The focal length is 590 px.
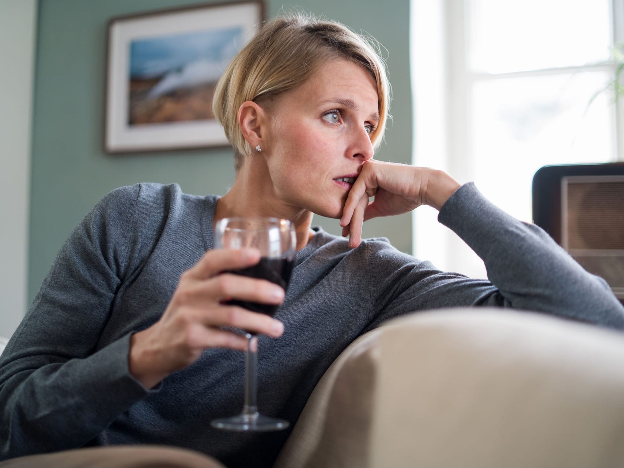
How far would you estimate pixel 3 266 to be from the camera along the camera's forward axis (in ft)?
8.70

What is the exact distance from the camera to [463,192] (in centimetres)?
109

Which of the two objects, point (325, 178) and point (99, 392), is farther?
point (325, 178)

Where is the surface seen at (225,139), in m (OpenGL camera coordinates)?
(-0.37, 0.41, -2.55)

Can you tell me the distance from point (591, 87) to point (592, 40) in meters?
0.22

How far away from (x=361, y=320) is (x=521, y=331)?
2.11 ft

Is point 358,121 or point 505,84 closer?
point 358,121

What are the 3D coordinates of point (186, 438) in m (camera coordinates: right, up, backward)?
(-0.22, -0.36, -1.04)

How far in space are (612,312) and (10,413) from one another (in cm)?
90

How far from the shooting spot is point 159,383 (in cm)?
78

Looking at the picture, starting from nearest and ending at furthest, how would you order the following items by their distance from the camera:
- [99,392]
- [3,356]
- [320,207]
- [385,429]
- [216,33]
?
[385,429] < [99,392] < [3,356] < [320,207] < [216,33]

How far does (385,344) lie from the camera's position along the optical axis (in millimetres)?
606

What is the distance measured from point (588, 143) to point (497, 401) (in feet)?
7.70

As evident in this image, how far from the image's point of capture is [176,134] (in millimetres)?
2604

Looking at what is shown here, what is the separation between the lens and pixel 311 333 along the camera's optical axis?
44.1 inches

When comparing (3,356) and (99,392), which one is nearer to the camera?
(99,392)

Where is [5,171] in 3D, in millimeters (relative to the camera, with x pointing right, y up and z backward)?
(-1397, 286, -2688)

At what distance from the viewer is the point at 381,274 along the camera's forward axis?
121cm

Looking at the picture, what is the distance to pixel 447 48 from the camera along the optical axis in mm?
2752

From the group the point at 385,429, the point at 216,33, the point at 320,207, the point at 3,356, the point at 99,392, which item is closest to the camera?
the point at 385,429

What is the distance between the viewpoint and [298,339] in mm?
1110

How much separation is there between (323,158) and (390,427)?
0.70 metres

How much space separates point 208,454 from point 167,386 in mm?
138
